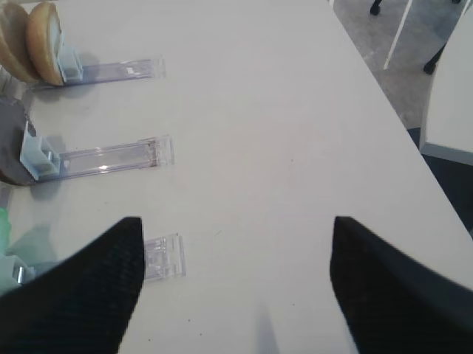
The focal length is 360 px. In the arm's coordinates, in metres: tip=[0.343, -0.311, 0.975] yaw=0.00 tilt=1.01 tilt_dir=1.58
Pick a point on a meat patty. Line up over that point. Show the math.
Meat patty: pixel (11, 147)
Where the gripper would land: (240, 341)
Gap right in the picture ≈ -0.179 m
Gap up in the picture ≈ 0.128 m
Picture right, in the arm's axes = (cos(yaw), sin(yaw)) = (cos(0.00), sin(0.00)) = (1.000, 0.000)
Picture up, in the arm's axes = (-sin(yaw), cos(yaw)) = (0.000, 1.000)
Move = gap right * picture right + gap up * picture up = -0.179 * (1.000, 0.000) + 0.128 * (0.000, 1.000) = (-0.179, 0.128) m
Goal = tip + move = (0.343, -0.311) + (-0.179, 0.128) = (0.164, -0.183) m
Distance to move = sqrt((-0.179)^2 + 0.128^2) = 0.220 m
Lined up already (within 0.02 m)? 0.220 >= 0.02, so no
